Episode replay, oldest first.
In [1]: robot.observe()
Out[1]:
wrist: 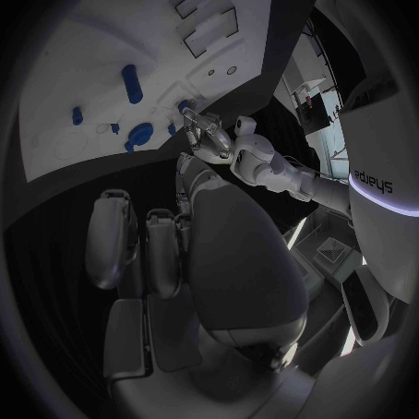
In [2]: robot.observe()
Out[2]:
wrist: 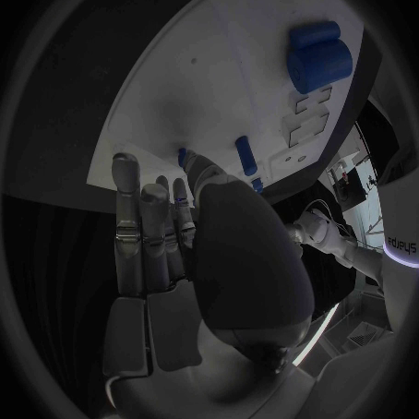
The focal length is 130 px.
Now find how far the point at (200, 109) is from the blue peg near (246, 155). around 67 mm
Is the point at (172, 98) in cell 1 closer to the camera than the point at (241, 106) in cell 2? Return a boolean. false
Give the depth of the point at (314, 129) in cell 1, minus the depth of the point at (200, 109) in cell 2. 971 mm
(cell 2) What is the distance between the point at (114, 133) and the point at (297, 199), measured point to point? around 1442 mm
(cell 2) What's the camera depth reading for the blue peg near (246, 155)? around 133 mm
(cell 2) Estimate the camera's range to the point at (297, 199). around 1111 mm
